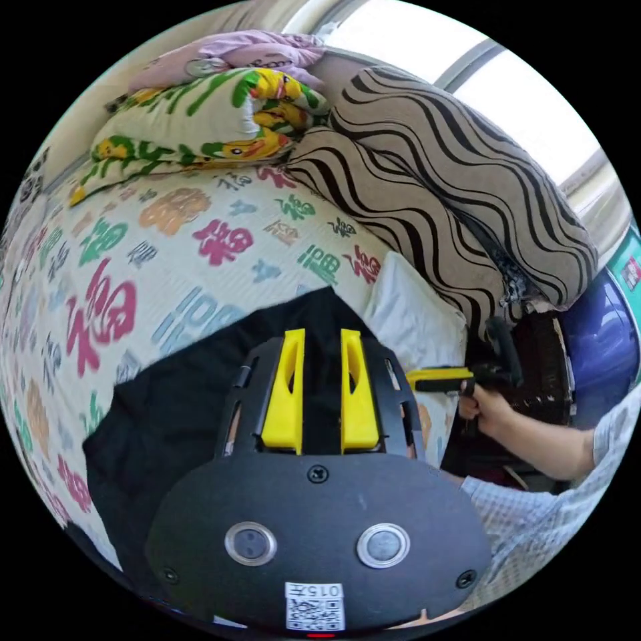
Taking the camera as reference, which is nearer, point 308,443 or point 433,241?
point 308,443

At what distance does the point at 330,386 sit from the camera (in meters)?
0.321

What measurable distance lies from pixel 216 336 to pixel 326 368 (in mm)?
195

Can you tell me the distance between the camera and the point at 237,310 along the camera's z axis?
1.038 feet

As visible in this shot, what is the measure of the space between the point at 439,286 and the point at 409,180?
1.148ft

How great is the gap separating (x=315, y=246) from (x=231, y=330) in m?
0.292

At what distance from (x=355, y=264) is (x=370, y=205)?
0.703ft

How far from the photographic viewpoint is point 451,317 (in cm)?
51.5

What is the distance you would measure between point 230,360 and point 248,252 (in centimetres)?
23.3

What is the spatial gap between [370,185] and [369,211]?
0.081 metres

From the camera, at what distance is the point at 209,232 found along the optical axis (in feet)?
1.136

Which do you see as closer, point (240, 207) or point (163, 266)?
point (163, 266)

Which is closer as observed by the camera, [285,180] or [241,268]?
[241,268]

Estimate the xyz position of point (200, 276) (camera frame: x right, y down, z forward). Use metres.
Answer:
(-0.234, -0.098, 0.309)

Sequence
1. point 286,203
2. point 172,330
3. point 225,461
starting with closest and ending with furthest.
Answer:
point 225,461, point 172,330, point 286,203

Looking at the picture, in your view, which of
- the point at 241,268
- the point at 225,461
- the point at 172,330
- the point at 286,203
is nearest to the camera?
the point at 225,461

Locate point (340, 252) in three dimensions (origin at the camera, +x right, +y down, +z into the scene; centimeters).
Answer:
(5.0, -19.8, 47.2)

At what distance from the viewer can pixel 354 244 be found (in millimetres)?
508

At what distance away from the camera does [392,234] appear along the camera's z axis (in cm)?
52.0

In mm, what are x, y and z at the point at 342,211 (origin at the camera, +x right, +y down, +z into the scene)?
(67, -380, 545)

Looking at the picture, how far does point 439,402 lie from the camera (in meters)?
0.423

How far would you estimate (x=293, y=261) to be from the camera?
40.1cm

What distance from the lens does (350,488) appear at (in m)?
0.042
